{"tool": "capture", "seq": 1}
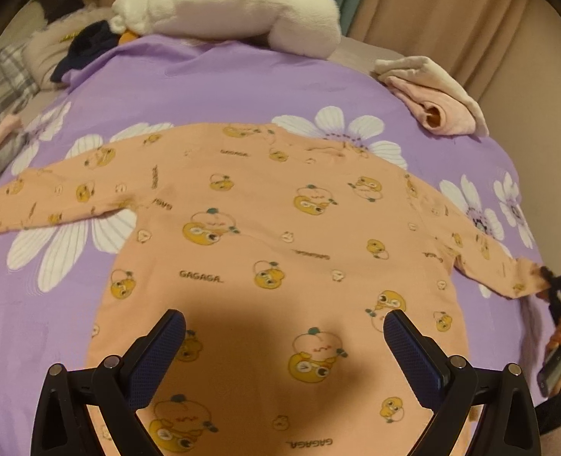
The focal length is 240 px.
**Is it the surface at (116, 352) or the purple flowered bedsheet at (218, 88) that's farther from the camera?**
The purple flowered bedsheet at (218, 88) is further.

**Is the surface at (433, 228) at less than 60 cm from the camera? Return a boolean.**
True

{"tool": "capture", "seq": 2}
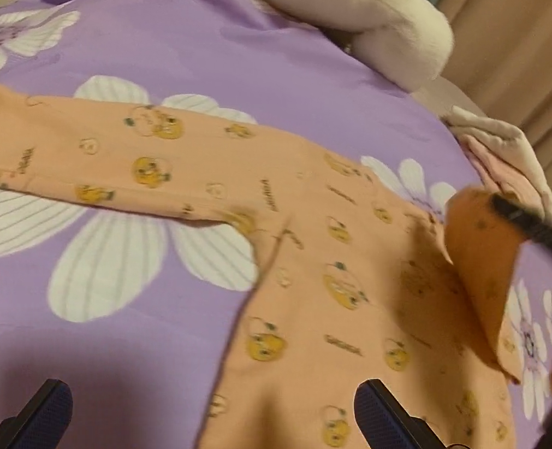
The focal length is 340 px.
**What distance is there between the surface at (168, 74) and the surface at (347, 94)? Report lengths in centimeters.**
24.6 cm or so.

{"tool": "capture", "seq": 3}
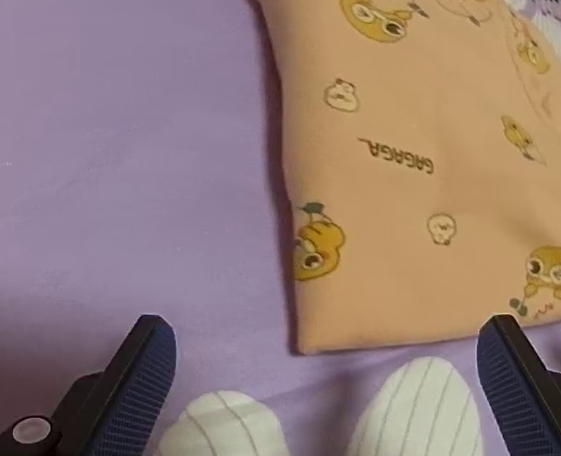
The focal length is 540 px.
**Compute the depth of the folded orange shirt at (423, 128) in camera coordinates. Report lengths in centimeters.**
About 19.5 cm from the camera.

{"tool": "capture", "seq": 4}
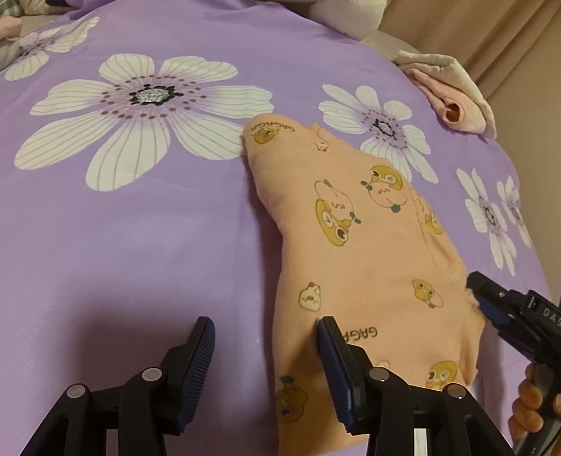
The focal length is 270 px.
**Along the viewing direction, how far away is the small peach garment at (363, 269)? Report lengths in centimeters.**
The camera is 15.5 cm from the small peach garment at (363, 269).

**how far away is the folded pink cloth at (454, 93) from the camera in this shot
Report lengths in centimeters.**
Depth: 46.8 cm.

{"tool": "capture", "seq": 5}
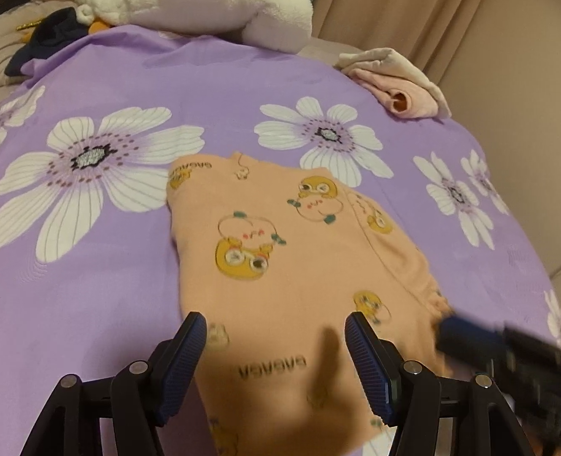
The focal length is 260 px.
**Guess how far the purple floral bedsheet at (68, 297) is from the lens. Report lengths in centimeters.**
12.2 cm or so.

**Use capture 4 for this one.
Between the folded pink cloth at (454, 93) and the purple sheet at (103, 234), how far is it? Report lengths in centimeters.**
About 67.9 cm.

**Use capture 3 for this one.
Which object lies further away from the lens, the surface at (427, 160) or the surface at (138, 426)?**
The surface at (427, 160), I'd say.

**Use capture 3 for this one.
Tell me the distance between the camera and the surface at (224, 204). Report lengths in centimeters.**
Estimated at 17.9 cm.

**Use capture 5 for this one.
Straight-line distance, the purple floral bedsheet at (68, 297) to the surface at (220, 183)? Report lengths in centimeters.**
Just about 13.6 cm.

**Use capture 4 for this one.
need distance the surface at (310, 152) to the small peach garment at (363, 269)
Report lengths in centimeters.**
They're about 9.3 cm apart.

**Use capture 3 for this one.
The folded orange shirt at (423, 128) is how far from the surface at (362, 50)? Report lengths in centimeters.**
Close to 3.9 cm.

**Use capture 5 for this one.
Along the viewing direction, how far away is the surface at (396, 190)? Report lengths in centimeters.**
I'd estimate 34.5 cm.

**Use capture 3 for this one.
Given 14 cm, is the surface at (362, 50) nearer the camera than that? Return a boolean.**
False

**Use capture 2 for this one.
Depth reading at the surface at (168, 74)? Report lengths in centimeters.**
Around 31.4 cm.

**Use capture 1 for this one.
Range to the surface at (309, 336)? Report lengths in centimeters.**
I'd estimate 17.1 cm.

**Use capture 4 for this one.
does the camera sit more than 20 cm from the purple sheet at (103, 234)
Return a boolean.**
False

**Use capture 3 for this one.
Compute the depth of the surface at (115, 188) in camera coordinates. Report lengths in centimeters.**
16.5 cm, roughly.

